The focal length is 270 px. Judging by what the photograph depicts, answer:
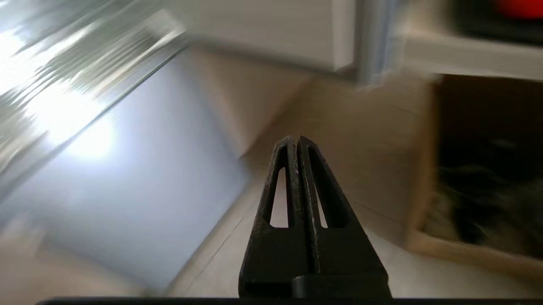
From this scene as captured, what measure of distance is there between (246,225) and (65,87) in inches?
33.40

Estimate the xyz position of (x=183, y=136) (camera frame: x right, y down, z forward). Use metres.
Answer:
(-0.279, -0.046, 0.881)

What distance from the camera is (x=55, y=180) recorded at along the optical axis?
2.042ft

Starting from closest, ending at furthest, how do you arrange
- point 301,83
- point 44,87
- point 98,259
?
point 44,87 → point 98,259 → point 301,83

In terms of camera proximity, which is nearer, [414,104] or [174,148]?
[174,148]

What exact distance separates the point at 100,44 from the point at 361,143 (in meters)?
1.132

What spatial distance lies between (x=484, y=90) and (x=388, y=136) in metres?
0.443

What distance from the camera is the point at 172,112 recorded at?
81.6 centimetres

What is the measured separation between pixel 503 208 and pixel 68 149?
142.0cm

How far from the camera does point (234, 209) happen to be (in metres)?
1.270

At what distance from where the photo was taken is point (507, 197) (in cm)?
104.1

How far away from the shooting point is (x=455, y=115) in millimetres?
1085

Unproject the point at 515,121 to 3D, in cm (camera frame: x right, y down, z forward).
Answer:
(94.1, -10.9, 105.6)

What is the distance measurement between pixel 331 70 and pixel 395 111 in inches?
44.62

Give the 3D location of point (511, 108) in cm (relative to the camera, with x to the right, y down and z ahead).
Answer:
(88.7, -15.4, 101.0)

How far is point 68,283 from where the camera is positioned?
2.701 feet

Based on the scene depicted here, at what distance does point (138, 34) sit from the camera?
2.174ft

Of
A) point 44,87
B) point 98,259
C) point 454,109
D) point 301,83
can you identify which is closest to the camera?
point 44,87

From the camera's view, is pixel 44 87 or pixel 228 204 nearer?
pixel 44 87

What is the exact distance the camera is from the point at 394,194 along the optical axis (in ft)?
3.818

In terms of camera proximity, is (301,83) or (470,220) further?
(301,83)

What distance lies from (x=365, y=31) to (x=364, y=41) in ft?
0.052

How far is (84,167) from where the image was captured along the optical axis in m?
0.663
